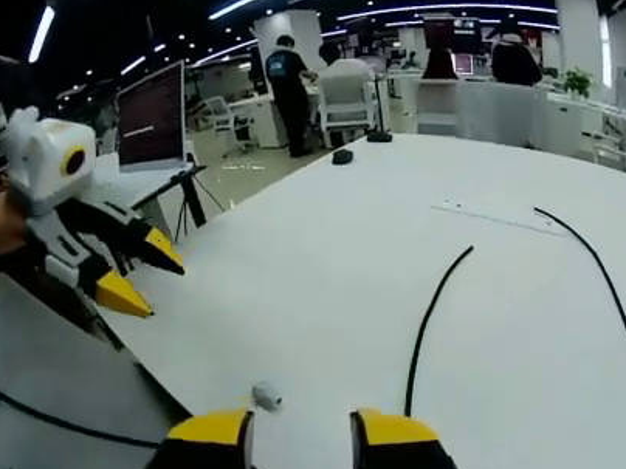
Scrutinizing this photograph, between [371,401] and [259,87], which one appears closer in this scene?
[371,401]

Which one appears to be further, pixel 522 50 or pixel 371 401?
pixel 522 50

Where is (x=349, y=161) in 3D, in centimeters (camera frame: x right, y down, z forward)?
(11.2, -22.6, 98.9)

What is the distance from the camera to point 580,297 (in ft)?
1.154

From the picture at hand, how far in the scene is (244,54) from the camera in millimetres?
5394

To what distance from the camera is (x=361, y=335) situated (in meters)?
0.386

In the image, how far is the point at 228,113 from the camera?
4617 mm

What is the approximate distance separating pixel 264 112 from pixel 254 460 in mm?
4566

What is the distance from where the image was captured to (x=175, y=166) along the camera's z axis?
67.9cm

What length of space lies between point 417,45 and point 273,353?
5659 millimetres

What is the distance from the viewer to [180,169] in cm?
66.5

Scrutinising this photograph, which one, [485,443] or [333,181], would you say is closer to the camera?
[485,443]

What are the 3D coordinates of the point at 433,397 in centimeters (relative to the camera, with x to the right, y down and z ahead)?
(12.5, 16.3, 28.9)

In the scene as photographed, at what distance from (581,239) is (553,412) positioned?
391 millimetres

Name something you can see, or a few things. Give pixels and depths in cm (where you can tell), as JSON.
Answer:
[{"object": "cable", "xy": [429, 311]}, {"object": "gland", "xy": [267, 393], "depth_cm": 31.0}]

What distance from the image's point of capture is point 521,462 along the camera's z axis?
0.198 m

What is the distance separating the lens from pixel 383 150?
3.474 feet

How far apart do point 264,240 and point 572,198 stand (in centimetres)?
73.3
